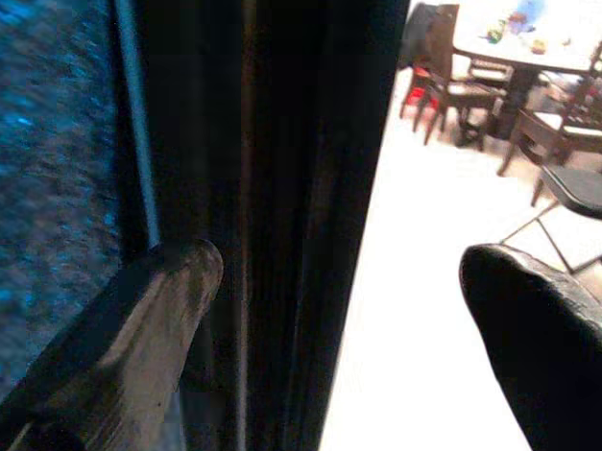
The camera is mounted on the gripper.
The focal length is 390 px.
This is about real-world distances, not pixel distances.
Distance (pixel (497, 375), pixel (79, 115)) = 4.6 inches
range pixel (148, 205) to pixel (84, 55) = 1.7 inches
estimated depth of pixel (50, 65) = 3.4 inches
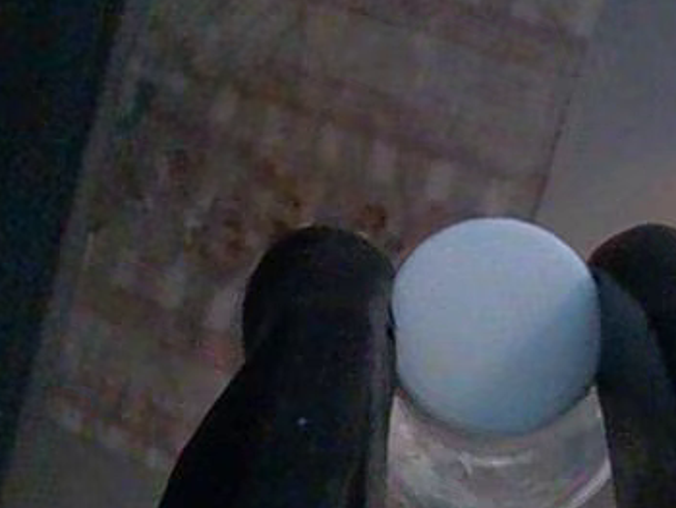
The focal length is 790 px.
Distance (pixel (109, 443), pixel (157, 66)) = 14.8 inches
range pixel (468, 232) to pixel (655, 194) = 22.9 inches
estimated depth of pixel (655, 194) = 24.5 inches
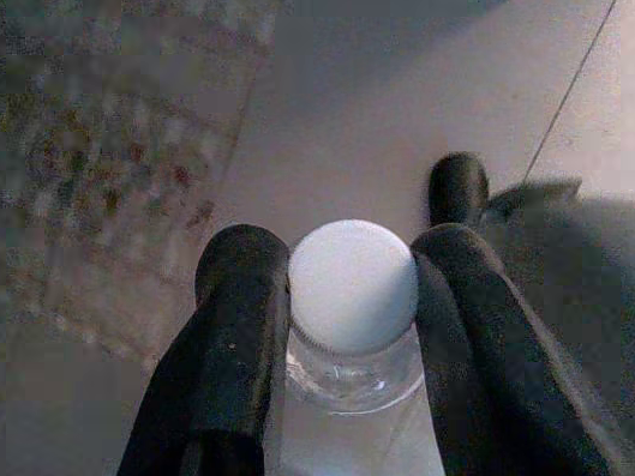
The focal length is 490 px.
Distance (the white cap near (352, 288), pixel (237, 373)) = 1.5 inches
range pixel (520, 163) to pixel (466, 118) = 3.4 inches
estimated depth of pixel (139, 421) = 2.8 inches
